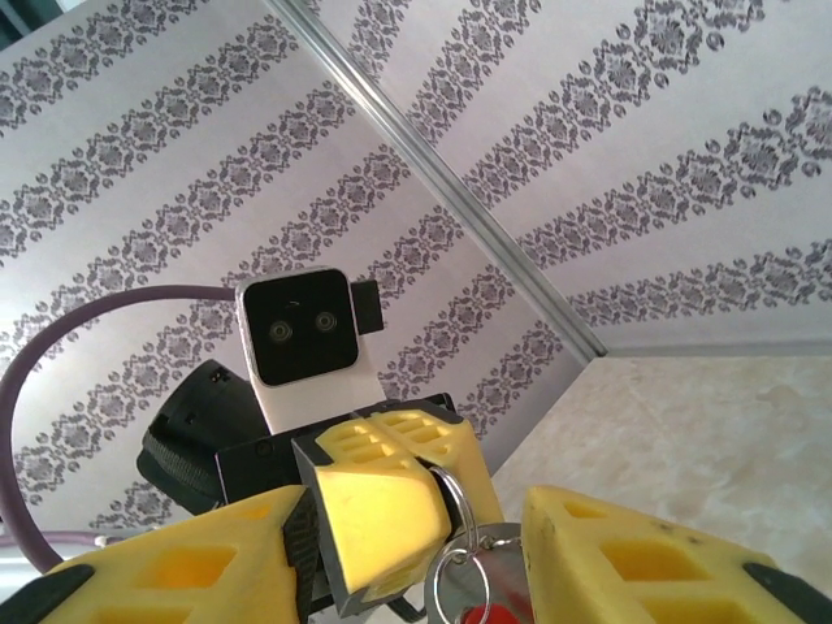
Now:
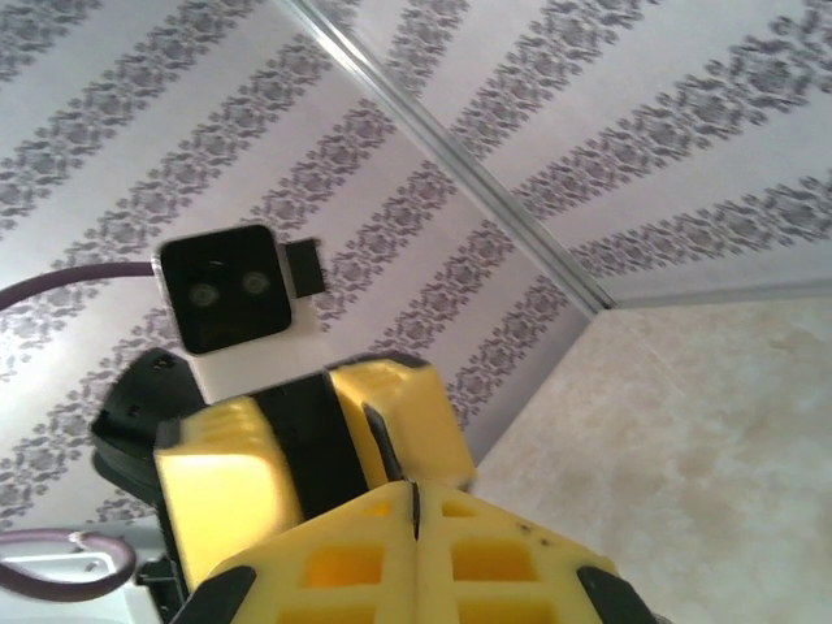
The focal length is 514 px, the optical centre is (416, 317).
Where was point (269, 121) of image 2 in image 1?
[293, 158]
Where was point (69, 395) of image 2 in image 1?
[75, 406]
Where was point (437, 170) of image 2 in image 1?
[447, 215]
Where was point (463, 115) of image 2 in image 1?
[477, 166]
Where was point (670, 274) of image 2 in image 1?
[661, 327]
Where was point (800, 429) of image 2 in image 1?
[783, 476]
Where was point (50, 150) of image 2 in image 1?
[83, 169]
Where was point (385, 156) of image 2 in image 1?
[399, 198]
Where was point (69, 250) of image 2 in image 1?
[92, 264]
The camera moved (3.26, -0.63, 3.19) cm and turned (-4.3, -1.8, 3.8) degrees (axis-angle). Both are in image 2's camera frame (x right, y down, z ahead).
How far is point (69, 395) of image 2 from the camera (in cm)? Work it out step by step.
Same point in image 1: (75, 406)
Lens distortion: small
Corrected for the turn = (75, 406) rotated by (4.3, 1.8, -3.8) degrees = (107, 386)
Shift in x = 107 − 69 = 38 px
Pixels from centre = 107 − 416 = -309 px
Depth = (focal length × move right − pixels from centre × move ahead) / shift = (514 × 3.26 − (-309) × 3.19) / 38 = (1675.64 − (-985.71)) / 38 = 2661.35 / 38 = 70.0 cm
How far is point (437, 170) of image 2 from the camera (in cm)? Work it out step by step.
Same point in image 1: (447, 215)
Lens distortion: small
Corrected for the turn = (447, 215) rotated by (4.3, 1.8, -3.8) degrees = (456, 172)
Shift in x = 456 − 437 = 19 px
Pixels from centre = 456 − 416 = 40 px
Depth = (focal length × move right − pixels from centre × move ahead) / shift = (514 × 3.26 − 40 × 3.19) / 19 = (1675.64 − 127.6) / 19 = 1548.04 / 19 = 81.5 cm
